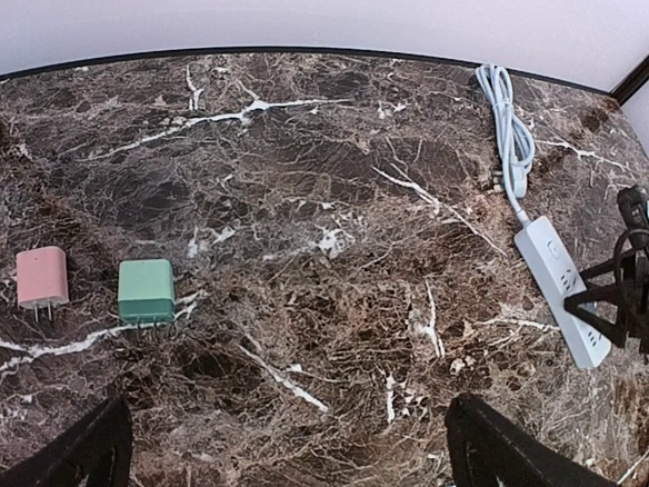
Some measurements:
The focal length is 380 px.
Which side of the power strip is its near side to the gripper, left or right, as the camera sees it?
A: left
B: right
-> A
Bucketing x into two bins where bin 0 is the left half, which does the power strip fall in, column 0 or column 1?
A: column 1
B: column 0
-> A
